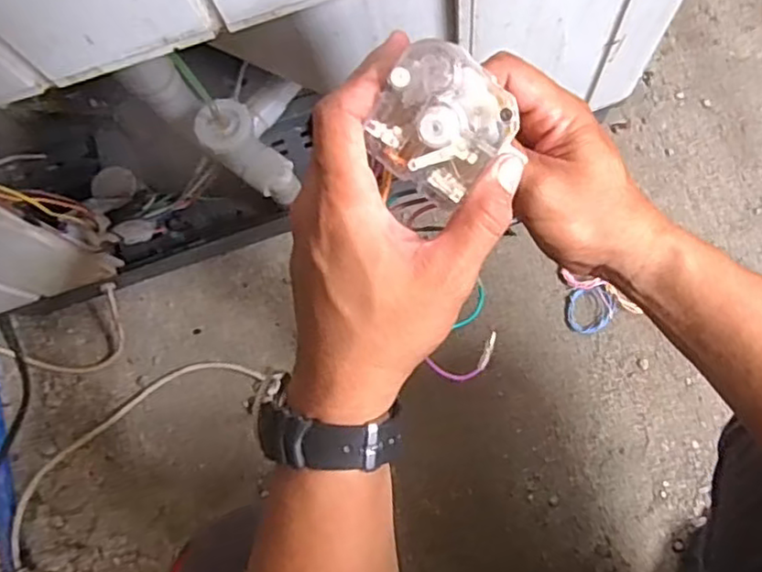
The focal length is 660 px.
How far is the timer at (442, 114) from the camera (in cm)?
29.6
